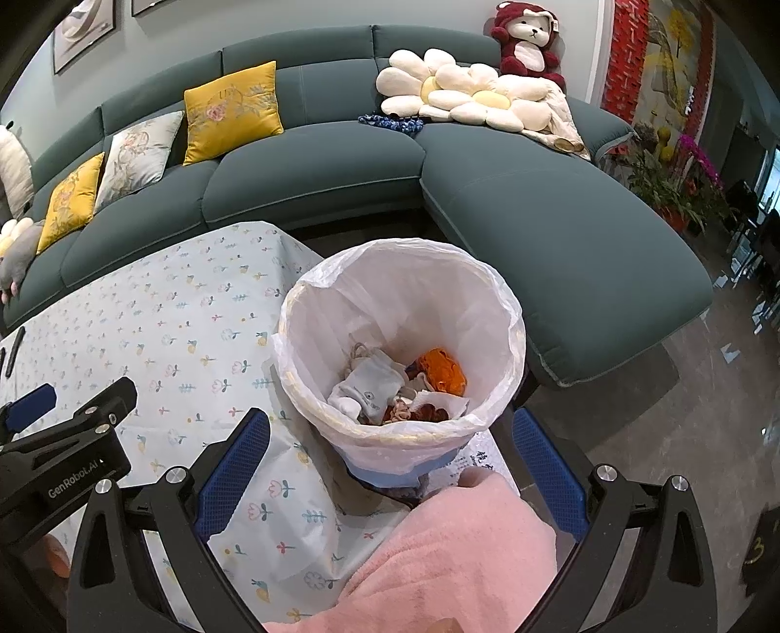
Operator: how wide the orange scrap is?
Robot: About 2.1 inches.
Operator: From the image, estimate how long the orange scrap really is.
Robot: About 3.2 inches.
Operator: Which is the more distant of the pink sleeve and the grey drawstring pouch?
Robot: The grey drawstring pouch.
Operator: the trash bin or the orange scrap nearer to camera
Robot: The trash bin.
